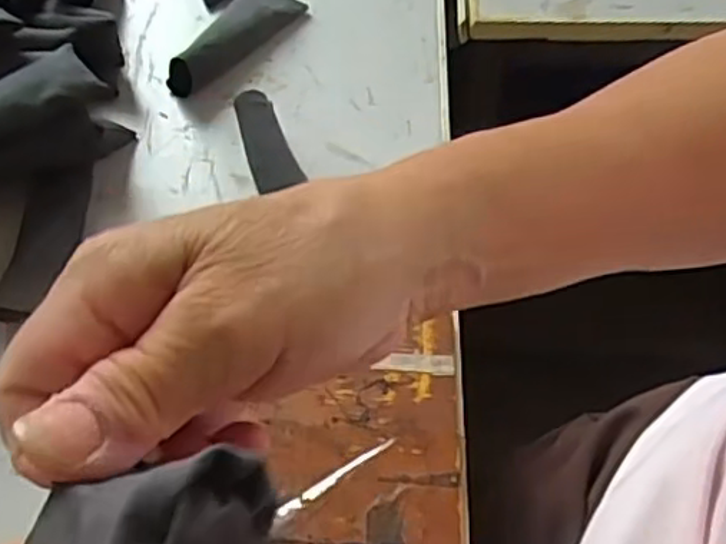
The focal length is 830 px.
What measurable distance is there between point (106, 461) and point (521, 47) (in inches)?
18.60

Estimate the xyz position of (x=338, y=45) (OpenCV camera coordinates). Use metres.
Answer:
(-0.017, -0.150, 0.544)

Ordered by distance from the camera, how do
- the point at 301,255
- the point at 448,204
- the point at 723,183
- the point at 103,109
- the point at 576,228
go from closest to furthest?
1. the point at 301,255
2. the point at 448,204
3. the point at 576,228
4. the point at 723,183
5. the point at 103,109

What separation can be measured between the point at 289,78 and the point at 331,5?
7.1 centimetres

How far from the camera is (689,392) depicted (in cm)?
44.0

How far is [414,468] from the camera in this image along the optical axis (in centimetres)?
40.3

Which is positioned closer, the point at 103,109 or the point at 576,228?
the point at 576,228

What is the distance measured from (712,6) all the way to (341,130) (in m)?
0.260

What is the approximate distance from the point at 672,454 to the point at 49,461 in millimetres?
311

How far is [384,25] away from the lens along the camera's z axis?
55.6cm

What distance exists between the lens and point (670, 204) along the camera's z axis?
27.8 centimetres

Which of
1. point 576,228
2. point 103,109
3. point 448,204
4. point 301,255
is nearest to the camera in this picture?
point 301,255

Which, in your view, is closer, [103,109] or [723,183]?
[723,183]

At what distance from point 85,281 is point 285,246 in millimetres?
46

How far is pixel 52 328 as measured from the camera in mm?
184

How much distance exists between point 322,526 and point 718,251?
208 millimetres

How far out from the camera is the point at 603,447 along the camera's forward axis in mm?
457

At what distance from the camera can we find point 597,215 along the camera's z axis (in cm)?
26.1

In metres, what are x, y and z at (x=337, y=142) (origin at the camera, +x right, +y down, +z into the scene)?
(-0.017, -0.080, 0.509)

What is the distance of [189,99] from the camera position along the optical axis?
52.5cm

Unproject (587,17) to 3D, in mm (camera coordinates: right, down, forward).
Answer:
(145, -166, 550)

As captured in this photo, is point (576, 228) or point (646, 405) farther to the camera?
point (646, 405)

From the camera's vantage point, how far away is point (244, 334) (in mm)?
179
